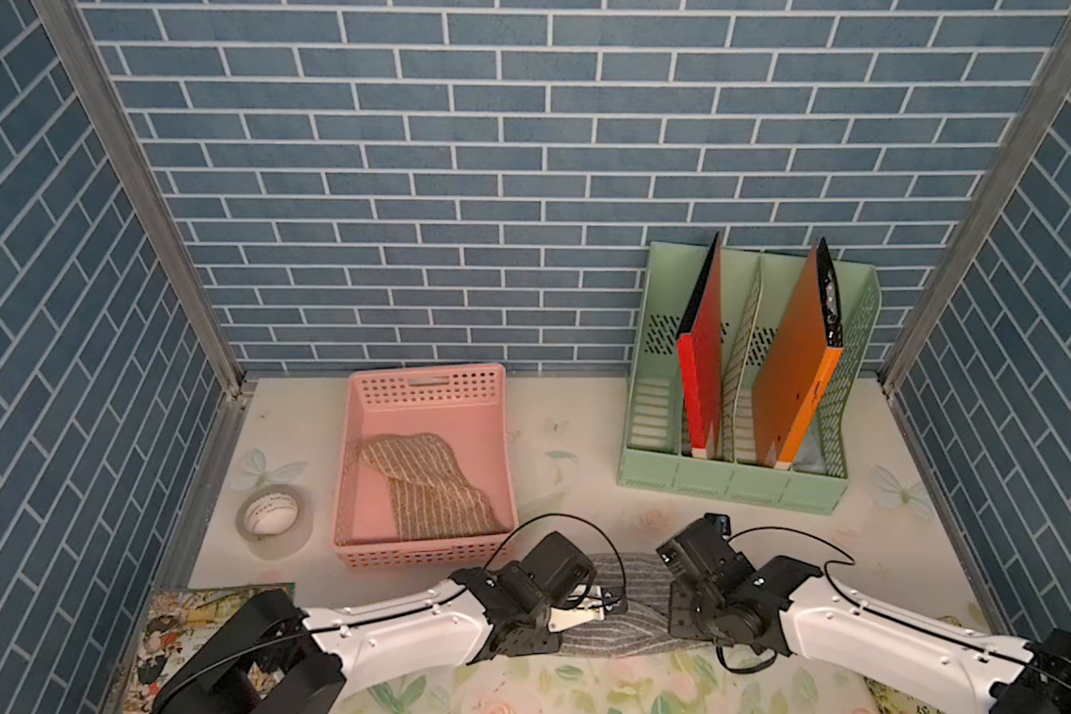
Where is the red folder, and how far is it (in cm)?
(703, 346), 88.9 cm
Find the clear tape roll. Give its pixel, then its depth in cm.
(274, 518), 103.7 cm
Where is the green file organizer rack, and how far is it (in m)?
(655, 454), 1.028 m
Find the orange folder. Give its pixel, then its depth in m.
(800, 364), 0.848 m
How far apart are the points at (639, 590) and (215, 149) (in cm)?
84.0
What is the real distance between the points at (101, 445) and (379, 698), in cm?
48.5
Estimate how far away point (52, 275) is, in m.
0.809
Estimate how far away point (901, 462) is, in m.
1.132
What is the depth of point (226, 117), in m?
0.915
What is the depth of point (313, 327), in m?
1.185
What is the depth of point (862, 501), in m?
1.080
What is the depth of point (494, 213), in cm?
102.2
